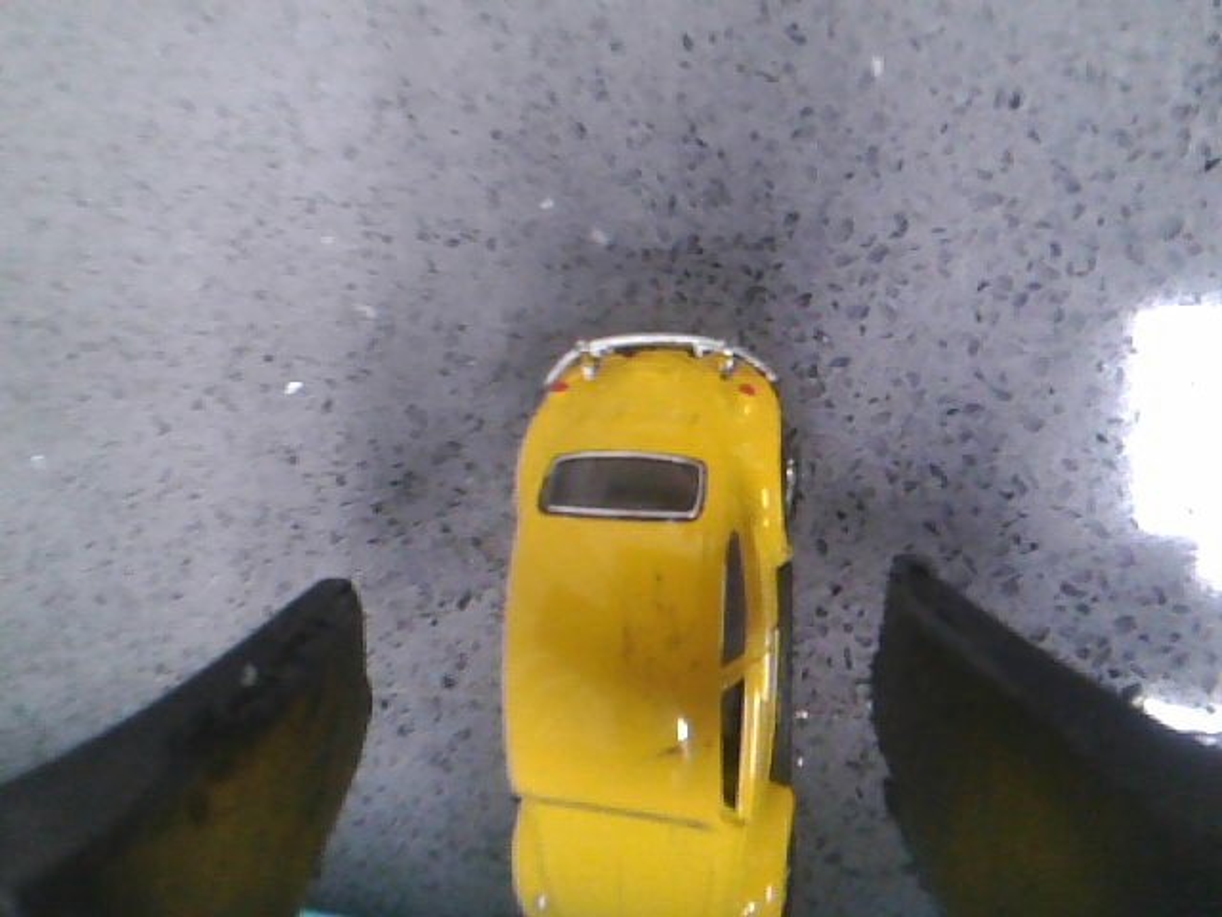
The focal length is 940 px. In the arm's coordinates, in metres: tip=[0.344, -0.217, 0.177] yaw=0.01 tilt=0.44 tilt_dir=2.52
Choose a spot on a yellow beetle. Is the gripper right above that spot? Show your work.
Yellow beetle: pixel (646, 602)
Going straight down, the gripper lands at: (638, 657)
Error right in the picture: about 0.001 m
Error up in the picture: about 0.007 m
Picture right, in the arm's axes = (cos(yaw), sin(yaw)) = (cos(0.01), sin(0.01)) = (1.000, 0.010)
Picture up, in the arm's axes = (-sin(yaw), cos(yaw)) = (-0.010, 1.000)
Move = error right * picture right + error up * picture up = 0.001 * (1.000, 0.010) + 0.007 * (-0.010, 1.000) = (0.001, 0.007) m
Goal = tip + move = (0.344, -0.217) + (0.001, 0.007) = (0.345, -0.210) m
Distance to move = sqrt(0.001^2 + 0.007^2) = 0.007 m
Lined up (within 0.02 m)? 0.007 < 0.02, so yes
